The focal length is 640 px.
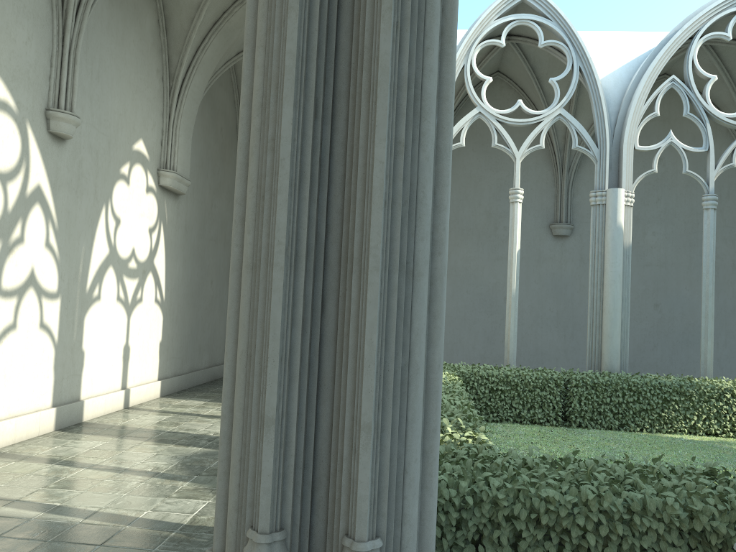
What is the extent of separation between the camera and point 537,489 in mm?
3430

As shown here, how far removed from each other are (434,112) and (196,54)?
9.74 metres

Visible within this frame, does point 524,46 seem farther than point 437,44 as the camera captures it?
Yes

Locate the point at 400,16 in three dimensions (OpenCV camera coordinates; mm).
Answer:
(146, -1156, 2836)

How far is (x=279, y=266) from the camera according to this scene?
2742 millimetres

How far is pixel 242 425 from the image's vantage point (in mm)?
2904

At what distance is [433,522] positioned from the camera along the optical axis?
115 inches

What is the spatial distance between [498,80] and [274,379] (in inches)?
571

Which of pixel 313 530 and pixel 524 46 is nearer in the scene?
pixel 313 530

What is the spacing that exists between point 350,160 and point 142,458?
545cm

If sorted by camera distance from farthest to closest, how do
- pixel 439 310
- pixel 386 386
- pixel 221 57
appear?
pixel 221 57 > pixel 439 310 > pixel 386 386

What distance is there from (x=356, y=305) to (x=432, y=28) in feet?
4.36

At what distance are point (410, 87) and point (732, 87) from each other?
1418 cm

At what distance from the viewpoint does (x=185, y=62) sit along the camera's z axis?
442 inches

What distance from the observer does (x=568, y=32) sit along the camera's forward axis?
1142 centimetres

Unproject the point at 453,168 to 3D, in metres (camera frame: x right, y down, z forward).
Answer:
(2.12, -2.65, 15.70)

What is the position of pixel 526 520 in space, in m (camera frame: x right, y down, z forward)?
(0.81, 1.25, 3.27)

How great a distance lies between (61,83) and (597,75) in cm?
882

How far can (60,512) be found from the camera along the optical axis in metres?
5.18

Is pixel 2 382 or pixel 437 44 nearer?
pixel 437 44

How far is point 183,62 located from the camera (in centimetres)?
1122

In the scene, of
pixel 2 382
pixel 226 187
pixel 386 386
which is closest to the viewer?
pixel 386 386

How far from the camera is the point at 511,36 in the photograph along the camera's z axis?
44.6 feet
